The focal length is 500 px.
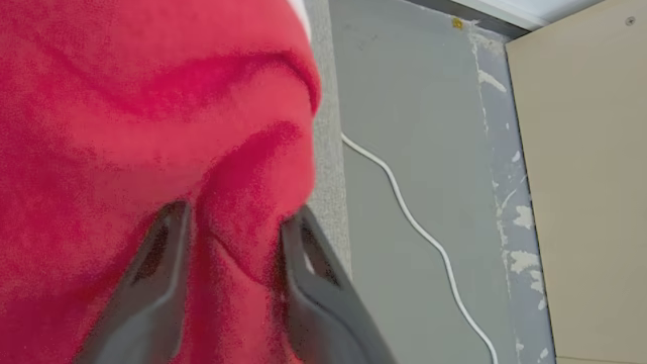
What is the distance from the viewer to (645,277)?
2.745ft

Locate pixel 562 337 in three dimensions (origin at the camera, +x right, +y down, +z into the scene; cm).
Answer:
(39.8, 26.1, 87.8)

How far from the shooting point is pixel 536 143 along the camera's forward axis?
0.99 meters

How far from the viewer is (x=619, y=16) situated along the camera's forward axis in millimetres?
919

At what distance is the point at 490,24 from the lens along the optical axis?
1.01 metres

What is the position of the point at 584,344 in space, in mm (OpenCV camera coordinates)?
(426, 267, 860)

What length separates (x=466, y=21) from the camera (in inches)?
38.98

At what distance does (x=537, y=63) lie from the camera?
1009 mm

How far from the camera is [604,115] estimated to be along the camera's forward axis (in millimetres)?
930

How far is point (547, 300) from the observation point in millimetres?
896

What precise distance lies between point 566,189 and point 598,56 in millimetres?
239

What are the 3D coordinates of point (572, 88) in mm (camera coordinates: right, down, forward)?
(449, -170, 973)

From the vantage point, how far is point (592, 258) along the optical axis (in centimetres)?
89.8
